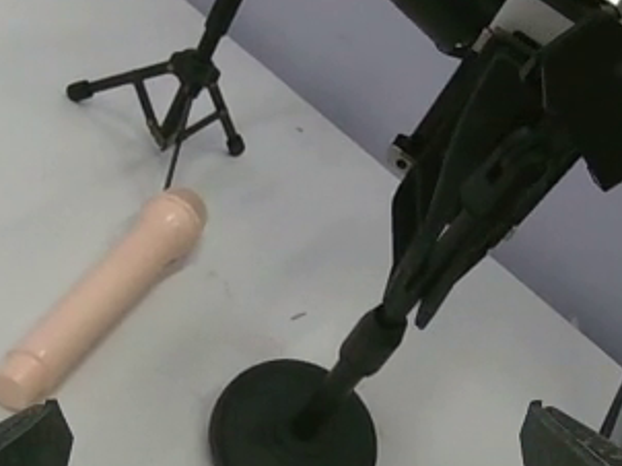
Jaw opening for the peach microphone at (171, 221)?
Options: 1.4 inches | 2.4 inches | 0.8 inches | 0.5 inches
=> 1.4 inches
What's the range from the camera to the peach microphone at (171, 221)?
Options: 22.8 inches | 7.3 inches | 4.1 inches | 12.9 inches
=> 22.8 inches
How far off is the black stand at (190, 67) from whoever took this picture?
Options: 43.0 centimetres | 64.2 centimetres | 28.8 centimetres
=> 64.2 centimetres
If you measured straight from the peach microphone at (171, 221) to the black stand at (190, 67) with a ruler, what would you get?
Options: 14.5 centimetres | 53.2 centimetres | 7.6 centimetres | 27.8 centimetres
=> 14.5 centimetres
